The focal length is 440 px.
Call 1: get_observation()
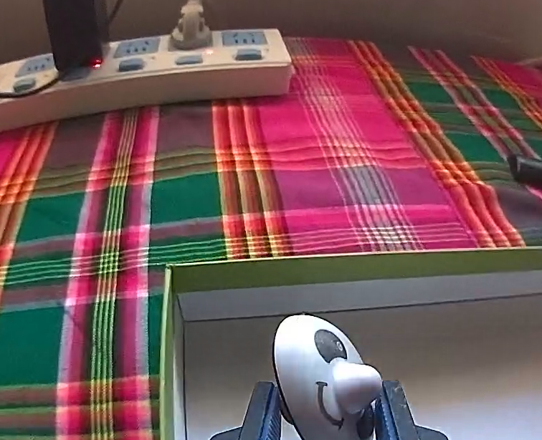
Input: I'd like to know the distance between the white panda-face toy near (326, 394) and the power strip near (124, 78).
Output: roughly 251 millimetres
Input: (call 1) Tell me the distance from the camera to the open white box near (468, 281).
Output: roughly 171 millimetres
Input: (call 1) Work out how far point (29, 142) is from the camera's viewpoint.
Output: roughly 268 millimetres
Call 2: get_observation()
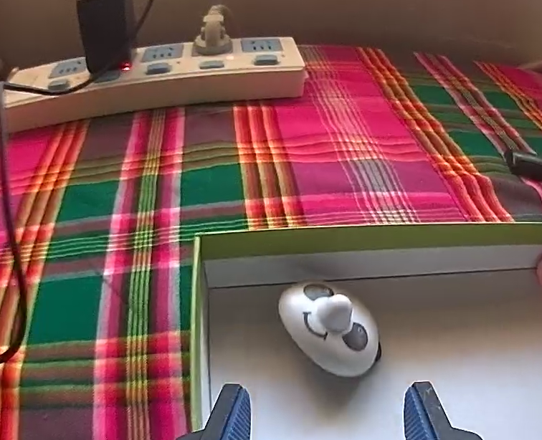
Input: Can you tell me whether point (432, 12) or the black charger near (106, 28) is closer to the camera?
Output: the black charger near (106, 28)
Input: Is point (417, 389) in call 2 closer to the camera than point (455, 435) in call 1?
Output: yep
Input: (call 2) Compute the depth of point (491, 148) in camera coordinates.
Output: roughly 303 millimetres
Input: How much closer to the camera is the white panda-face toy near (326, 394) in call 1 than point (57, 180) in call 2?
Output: 163 millimetres
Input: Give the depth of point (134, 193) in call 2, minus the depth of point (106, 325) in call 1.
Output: 80 millimetres
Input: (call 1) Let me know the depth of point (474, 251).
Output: roughly 159 millimetres
